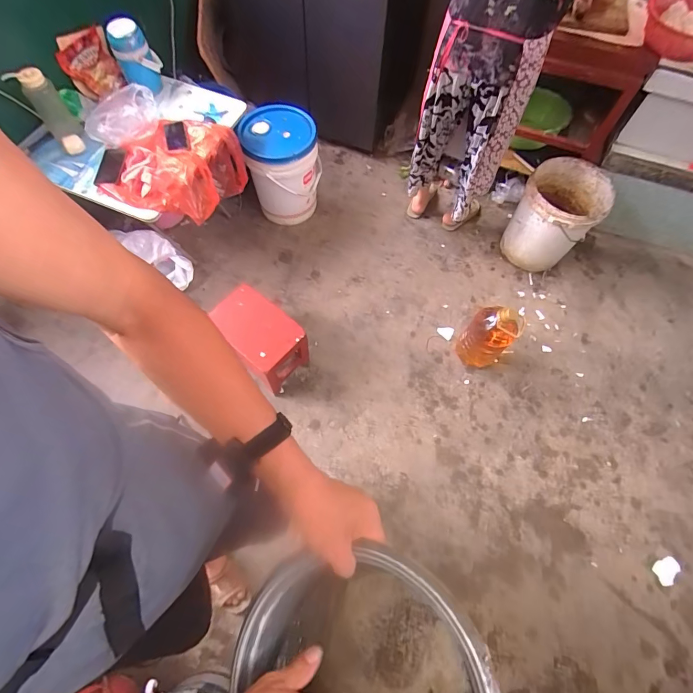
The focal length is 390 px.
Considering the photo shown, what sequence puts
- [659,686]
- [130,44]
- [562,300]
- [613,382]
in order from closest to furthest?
[659,686] < [130,44] < [613,382] < [562,300]

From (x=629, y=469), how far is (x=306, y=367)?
4.152 feet

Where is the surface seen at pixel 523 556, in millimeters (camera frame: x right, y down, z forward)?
(587, 697, 1292)

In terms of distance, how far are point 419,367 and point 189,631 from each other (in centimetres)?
109.8

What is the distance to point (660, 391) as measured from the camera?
1589 mm

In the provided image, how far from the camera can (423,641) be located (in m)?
0.482

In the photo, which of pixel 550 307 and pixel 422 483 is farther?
pixel 550 307

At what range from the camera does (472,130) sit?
1.388m

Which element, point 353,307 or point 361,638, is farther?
point 353,307

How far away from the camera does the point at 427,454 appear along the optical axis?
143.3 centimetres

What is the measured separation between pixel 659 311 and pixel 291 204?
1.699m

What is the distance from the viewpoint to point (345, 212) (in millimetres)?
1908

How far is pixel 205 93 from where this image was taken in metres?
1.511

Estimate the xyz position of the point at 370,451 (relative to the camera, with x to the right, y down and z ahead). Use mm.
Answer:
(88, 381, 1410)

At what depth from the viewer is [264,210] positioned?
183.0 cm

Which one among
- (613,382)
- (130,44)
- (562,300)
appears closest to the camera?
(130,44)

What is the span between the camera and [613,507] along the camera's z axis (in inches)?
53.91

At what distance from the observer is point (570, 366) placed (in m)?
1.616

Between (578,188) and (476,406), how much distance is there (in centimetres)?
108.0

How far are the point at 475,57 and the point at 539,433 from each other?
4.247 ft

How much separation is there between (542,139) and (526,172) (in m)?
0.149

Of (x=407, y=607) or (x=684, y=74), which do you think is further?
(x=684, y=74)

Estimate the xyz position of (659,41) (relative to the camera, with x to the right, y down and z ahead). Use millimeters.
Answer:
(1106, -1077, 1378)
